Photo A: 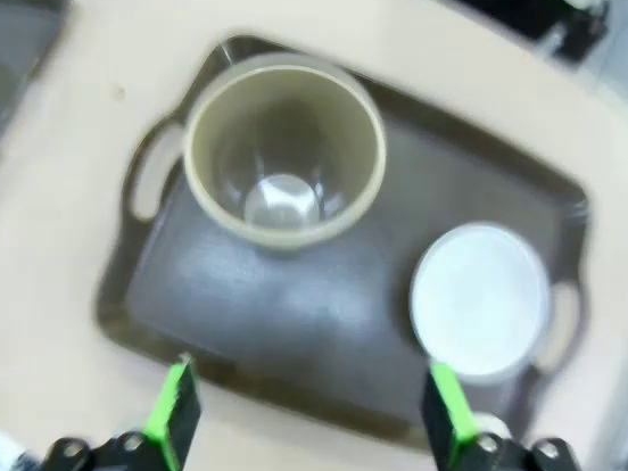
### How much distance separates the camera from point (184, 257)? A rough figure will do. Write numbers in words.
thirty-two centimetres

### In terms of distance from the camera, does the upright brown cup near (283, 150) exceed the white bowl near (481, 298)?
no

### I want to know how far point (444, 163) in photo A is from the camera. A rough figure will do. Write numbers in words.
thirty-six centimetres

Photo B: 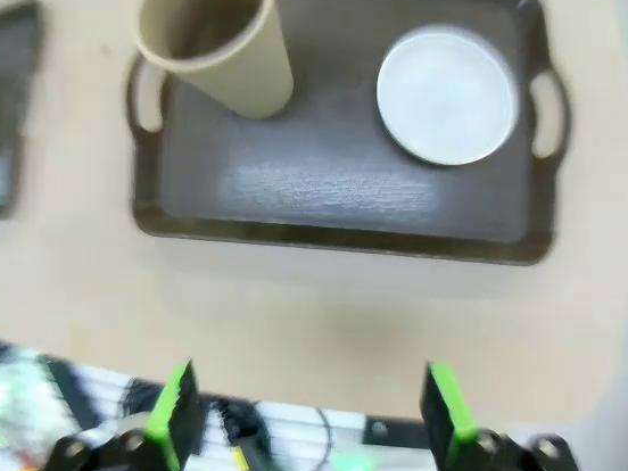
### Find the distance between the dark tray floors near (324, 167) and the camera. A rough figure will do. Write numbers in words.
thirty-seven centimetres

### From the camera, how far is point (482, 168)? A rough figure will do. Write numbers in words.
thirty-six centimetres

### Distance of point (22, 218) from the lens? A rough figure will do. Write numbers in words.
forty-one centimetres

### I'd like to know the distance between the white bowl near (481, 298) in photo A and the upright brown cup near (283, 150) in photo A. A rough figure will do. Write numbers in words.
twenty centimetres

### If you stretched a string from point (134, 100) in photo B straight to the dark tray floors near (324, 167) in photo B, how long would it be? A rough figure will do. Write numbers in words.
nineteen centimetres

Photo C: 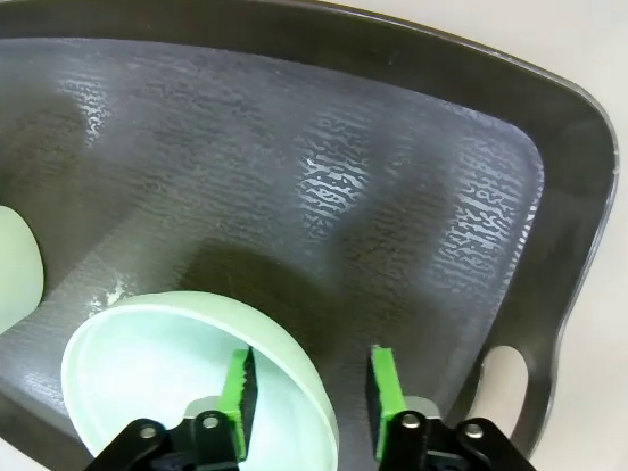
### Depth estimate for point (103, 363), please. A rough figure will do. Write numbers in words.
fifteen centimetres

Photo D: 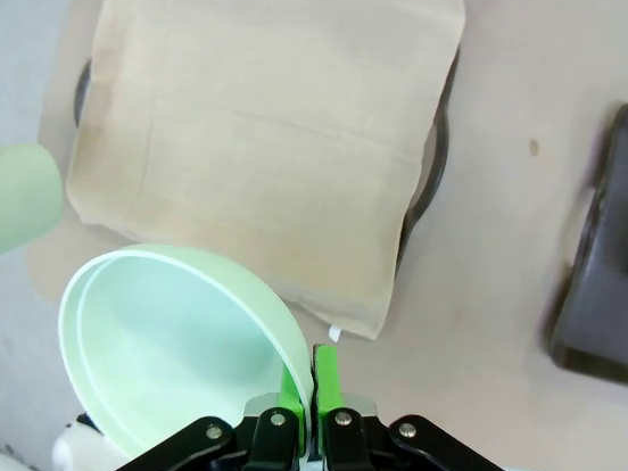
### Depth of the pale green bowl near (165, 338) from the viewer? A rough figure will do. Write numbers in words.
sixteen centimetres

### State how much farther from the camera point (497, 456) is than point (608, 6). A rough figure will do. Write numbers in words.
ten centimetres

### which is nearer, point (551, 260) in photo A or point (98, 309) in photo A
point (98, 309) in photo A

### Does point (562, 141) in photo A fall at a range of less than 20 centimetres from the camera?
no

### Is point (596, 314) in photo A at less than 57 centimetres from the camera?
yes

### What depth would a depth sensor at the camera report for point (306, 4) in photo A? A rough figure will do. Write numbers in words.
thirty-seven centimetres

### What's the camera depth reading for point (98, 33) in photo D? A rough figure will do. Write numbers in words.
forty-one centimetres

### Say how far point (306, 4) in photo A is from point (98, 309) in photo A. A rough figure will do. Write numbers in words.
thirty-four centimetres

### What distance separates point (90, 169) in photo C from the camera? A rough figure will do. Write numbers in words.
seventeen centimetres

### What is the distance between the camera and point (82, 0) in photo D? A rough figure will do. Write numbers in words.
forty-three centimetres

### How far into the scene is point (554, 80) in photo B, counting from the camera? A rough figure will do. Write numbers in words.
thirty-three centimetres

